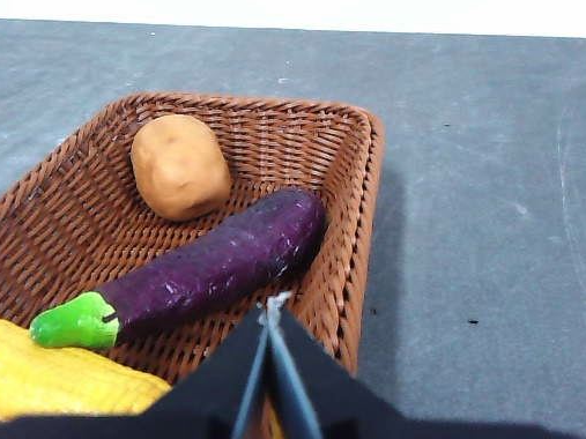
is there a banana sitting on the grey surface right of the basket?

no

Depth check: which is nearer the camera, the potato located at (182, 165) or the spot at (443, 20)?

the potato located at (182, 165)

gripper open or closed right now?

looks closed

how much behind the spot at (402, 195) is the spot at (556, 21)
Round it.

roughly 0.28 m

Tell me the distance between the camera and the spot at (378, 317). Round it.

roughly 0.29 m

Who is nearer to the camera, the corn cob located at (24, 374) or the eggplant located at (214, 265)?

the corn cob

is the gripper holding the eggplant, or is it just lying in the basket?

just lying in the basket

